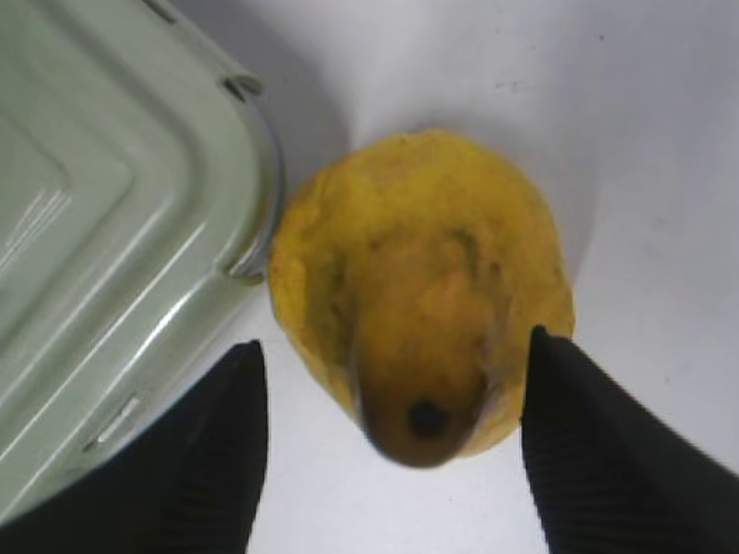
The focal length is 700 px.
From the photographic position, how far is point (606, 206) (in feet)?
0.62

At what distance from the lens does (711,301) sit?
0.18 metres

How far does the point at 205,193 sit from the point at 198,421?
0.213 ft

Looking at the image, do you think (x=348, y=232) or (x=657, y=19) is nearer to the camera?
(x=348, y=232)

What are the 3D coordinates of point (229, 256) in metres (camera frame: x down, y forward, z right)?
(-0.004, 0.146, -0.029)

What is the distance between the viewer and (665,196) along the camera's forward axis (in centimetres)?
18.4

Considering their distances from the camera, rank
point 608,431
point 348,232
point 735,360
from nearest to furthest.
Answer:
point 608,431 < point 348,232 < point 735,360

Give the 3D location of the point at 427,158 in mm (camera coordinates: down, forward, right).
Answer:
(-25, 146, 12)

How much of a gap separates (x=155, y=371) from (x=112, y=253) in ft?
0.09

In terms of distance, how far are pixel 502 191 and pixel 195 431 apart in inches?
3.29

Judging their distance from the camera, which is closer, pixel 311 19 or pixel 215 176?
pixel 215 176

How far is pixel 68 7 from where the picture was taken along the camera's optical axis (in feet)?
0.49

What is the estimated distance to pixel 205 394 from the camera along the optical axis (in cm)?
9.8

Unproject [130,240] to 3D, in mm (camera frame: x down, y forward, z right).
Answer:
(-8, 147, -49)

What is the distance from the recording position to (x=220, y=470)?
0.311ft

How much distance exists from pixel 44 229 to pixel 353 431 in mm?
100

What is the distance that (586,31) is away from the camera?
0.19m

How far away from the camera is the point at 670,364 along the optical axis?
0.18 meters

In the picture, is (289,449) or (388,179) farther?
(289,449)

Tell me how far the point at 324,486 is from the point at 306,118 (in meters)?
0.11

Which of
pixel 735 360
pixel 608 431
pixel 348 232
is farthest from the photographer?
pixel 735 360

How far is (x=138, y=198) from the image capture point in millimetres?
146
